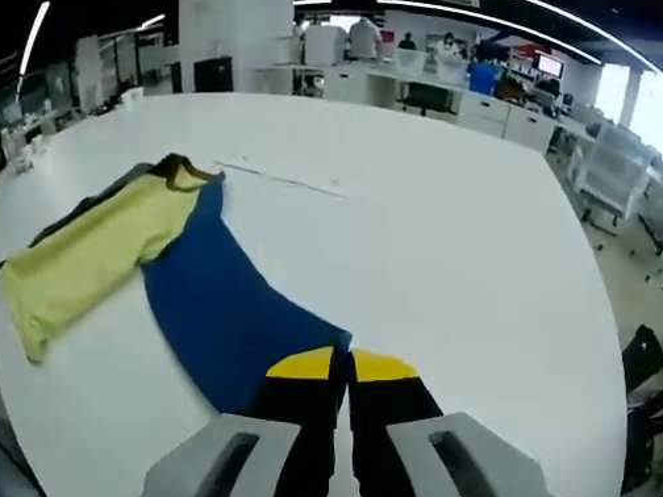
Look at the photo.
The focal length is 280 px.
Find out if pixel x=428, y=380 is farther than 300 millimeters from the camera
nope

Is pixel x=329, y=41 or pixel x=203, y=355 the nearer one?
pixel x=203, y=355

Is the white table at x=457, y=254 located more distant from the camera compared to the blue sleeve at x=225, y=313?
yep

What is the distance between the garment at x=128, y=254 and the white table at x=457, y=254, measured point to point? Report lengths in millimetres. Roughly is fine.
413 millimeters

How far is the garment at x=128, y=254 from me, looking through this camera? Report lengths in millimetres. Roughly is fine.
282 millimeters

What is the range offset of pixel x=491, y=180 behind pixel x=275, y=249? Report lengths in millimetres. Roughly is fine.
162 millimeters

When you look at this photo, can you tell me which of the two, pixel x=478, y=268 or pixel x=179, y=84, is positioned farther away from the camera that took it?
pixel x=179, y=84

